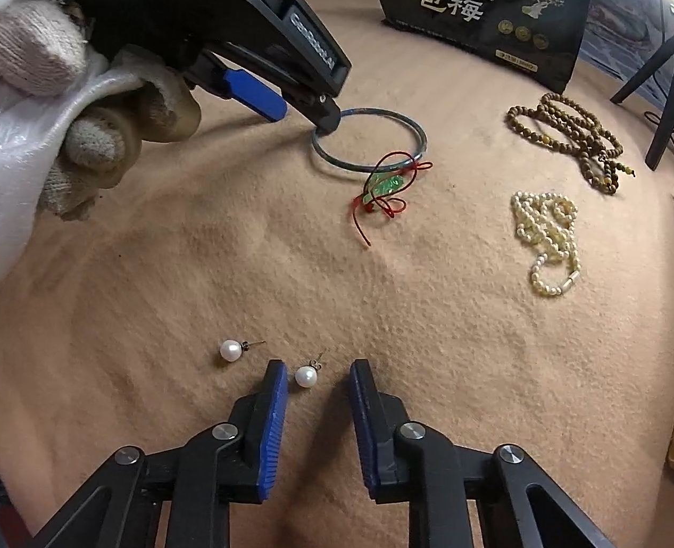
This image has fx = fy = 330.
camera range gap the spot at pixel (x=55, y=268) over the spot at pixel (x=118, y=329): 2.1 cm.
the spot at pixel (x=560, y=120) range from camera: 20.1 cm.
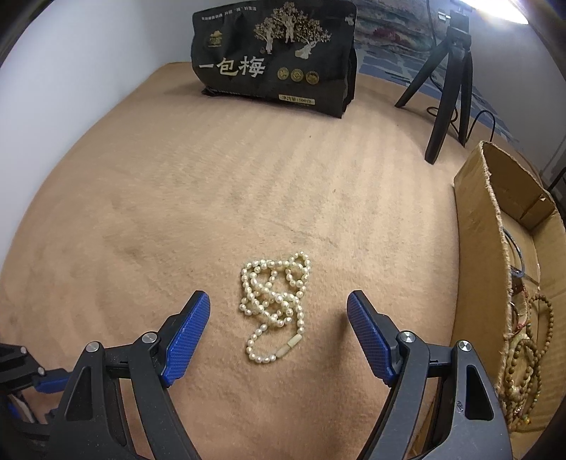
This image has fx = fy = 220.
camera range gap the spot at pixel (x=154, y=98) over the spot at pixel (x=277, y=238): 15.1 cm.
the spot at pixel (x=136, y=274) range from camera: 14.1 cm.
